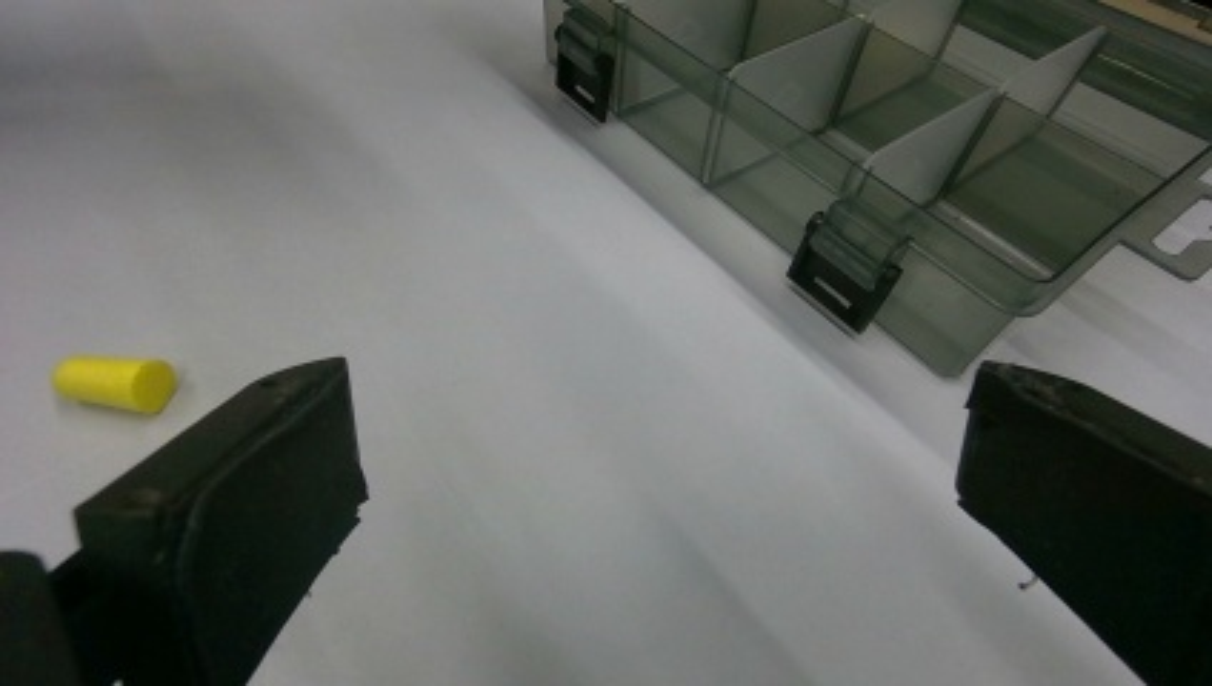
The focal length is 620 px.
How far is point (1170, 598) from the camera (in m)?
0.06
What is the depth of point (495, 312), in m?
0.17
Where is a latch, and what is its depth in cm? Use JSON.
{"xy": [581, 35], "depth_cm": 20.8}
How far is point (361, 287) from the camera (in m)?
0.18
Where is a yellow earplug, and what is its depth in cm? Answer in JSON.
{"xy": [127, 384], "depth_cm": 14.1}
